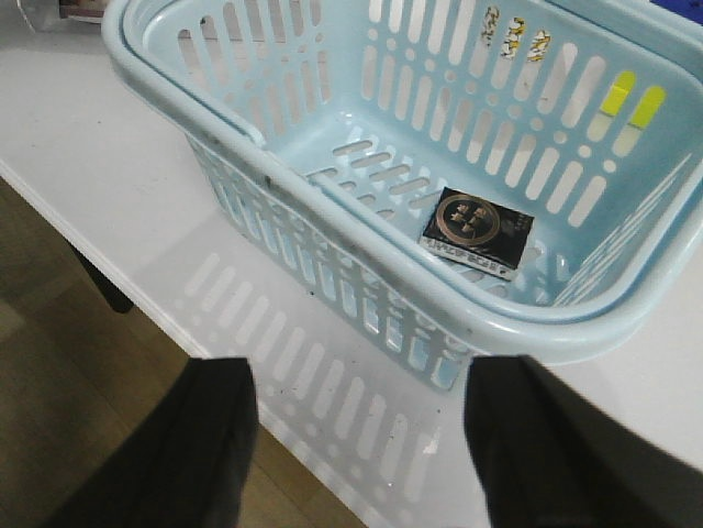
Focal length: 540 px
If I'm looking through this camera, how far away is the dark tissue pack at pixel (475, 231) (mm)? 406
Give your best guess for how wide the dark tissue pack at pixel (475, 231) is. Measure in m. 0.072
